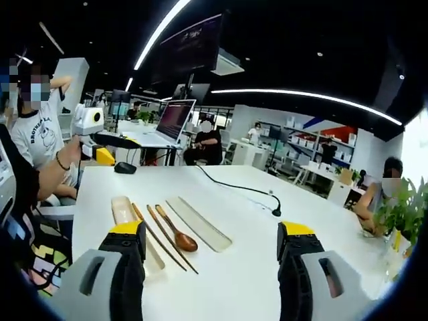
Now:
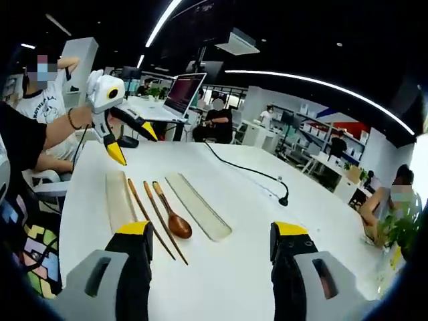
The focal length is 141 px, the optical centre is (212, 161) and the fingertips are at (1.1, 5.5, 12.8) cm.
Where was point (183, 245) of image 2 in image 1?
[191, 258]
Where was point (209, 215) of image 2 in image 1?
[210, 230]
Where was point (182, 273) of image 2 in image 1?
[193, 281]
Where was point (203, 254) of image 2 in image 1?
[210, 264]
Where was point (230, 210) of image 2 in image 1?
[228, 225]
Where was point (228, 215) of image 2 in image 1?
[227, 229]
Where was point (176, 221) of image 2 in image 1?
[182, 238]
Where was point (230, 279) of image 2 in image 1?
[237, 283]
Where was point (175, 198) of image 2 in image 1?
[178, 219]
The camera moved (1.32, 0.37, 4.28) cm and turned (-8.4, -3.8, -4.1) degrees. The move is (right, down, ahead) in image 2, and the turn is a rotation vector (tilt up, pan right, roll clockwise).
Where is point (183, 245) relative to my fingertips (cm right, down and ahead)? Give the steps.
Same point in image 1: (191, 258)
Lens distortion: too large to triangulate
Estimated depth ≈ 21.3 cm
Right of the camera ≈ -5.0 cm
Down from the camera ≈ 15.0 cm
Offset = (right, down, depth) - fingertips = (-5.0, 15.0, 21.3) - (1.1, 5.5, 12.8) = (-6.1, 9.5, 8.5) cm
Is that point where the fingertips would close? no
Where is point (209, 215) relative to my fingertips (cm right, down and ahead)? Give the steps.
Same point in image 1: (210, 230)
Lens distortion: small
Without the rotation = (210, 230) rotated by (8.4, 3.8, 4.1) degrees = (215, 206)
Parallax in y = 206 - 215 = -9 px, too small to triangulate
Estimated depth ≈ 30.7 cm
Right of the camera ≈ -0.5 cm
Down from the camera ≈ 12.4 cm
Offset = (right, down, depth) - fingertips = (-0.5, 12.4, 30.7) - (1.1, 5.5, 12.8) = (-1.6, 6.9, 17.9) cm
Is that point where the fingertips would close? no
